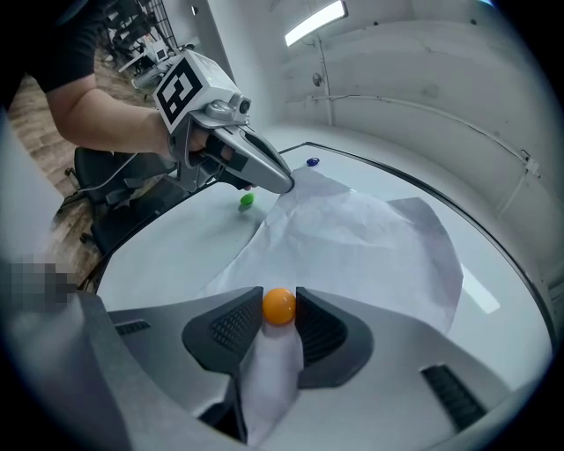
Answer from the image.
Query: I need to know which of the point at (343, 147) and the point at (325, 106) is farther from the camera. Use a full sentence.
Result: In terms of distance to the camera, between the point at (343, 147) and the point at (325, 106) the larger belongs to the point at (325, 106).
Query: Compute the norm of the vector from the point at (289, 115) to the point at (357, 135). Report lengths in centimeters. Use a full sentence.
Result: The point at (289, 115) and the point at (357, 135) sit about 208.5 cm from each other.
Query: How distant is the point at (285, 275) from the point at (325, 106)? Report lengths in centimeters. Reply in plain English.
Result: Straight-line distance, the point at (325, 106) to the point at (285, 275): 249.0 cm.
Query: Could you estimate how far the point at (273, 298) is from the camera? Report lengths in centimeters. Use a full sentence.
Result: Seen from the camera, the point at (273, 298) lies at a depth of 11.3 cm.
